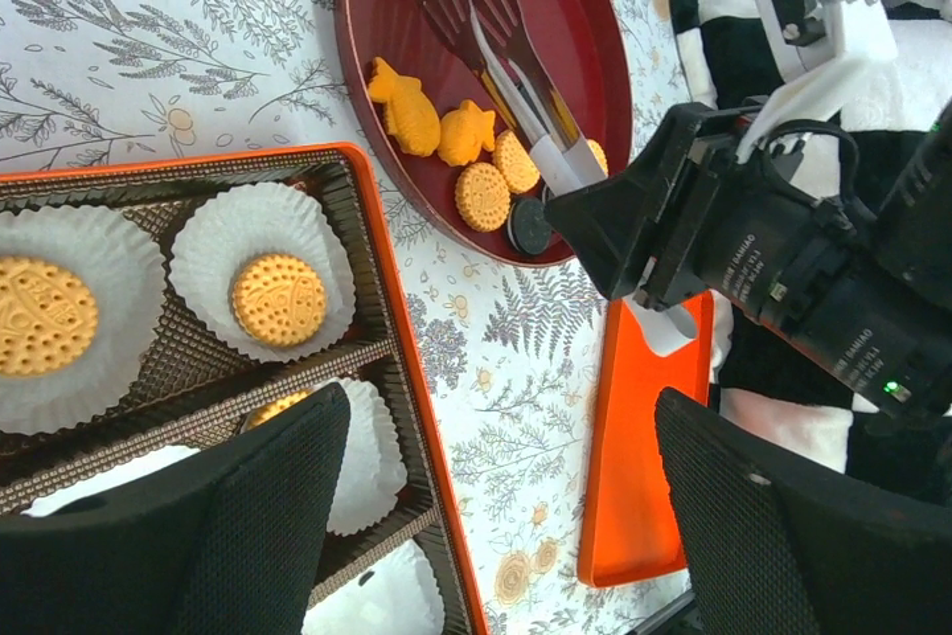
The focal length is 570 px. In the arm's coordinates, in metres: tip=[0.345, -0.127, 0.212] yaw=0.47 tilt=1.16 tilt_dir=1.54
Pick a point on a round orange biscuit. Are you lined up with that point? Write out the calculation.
Round orange biscuit: at (24, 318)
Where the gripper would land if lowered vertically: (224, 377)
Error right in the image ≈ -0.075 m
Error up in the image ≈ 0.025 m
Image right, in the arm's axes = (cos(yaw), sin(yaw)) = (cos(0.47), sin(0.47)) = (0.892, 0.453)
Image up, in the arm's axes = (-sin(yaw), cos(yaw)) = (-0.453, 0.892)
Move = error right × image right + error up × image up = -0.075 × (0.892, 0.453) + 0.025 × (-0.453, 0.892) = (-0.078, -0.012) m
Goal = tip + move = (0.345, -0.127) + (-0.078, -0.012) = (0.267, -0.139) m
Distance to move = √((-0.078)² + (-0.012)²) = 0.079 m
Lined up (within 0.02 m)? 0.079 ≥ 0.02, so no
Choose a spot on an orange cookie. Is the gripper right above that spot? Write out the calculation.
Orange cookie: at (479, 188)
Where the gripper would land if lowered vertically: (224, 377)
Error right in the image ≈ 0.168 m
Error up in the image ≈ 0.129 m
Image right, in the arm's axes = (cos(yaw), sin(yaw)) = (cos(0.47), sin(0.47)) = (0.892, 0.453)
Image up, in the arm's axes = (-sin(yaw), cos(yaw)) = (-0.453, 0.892)
Move = error right × image right + error up × image up = 0.168 × (0.892, 0.453) + 0.129 × (-0.453, 0.892) = (0.091, 0.191) m
Goal = tip + move = (0.345, -0.127) + (0.091, 0.191) = (0.436, 0.064) m
Distance to move = √(0.091² + 0.191²) = 0.212 m
Lined up (within 0.02 m)? 0.212 ≥ 0.02, so no
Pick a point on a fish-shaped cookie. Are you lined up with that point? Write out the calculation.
Fish-shaped cookie: at (394, 89)
Where the gripper would land if lowered vertically: (224, 377)
Error right in the image ≈ 0.093 m
Error up in the image ≈ 0.175 m
Image right, in the arm's axes = (cos(yaw), sin(yaw)) = (cos(0.47), sin(0.47)) = (0.892, 0.453)
Image up, in the arm's axes = (-sin(yaw), cos(yaw)) = (-0.453, 0.892)
Move = error right × image right + error up × image up = 0.093 × (0.892, 0.453) + 0.175 × (-0.453, 0.892) = (0.004, 0.198) m
Goal = tip + move = (0.345, -0.127) + (0.004, 0.198) = (0.349, 0.071) m
Distance to move = √(0.004² + 0.198²) = 0.198 m
Lined up (within 0.02 m)? 0.198 ≥ 0.02, so no
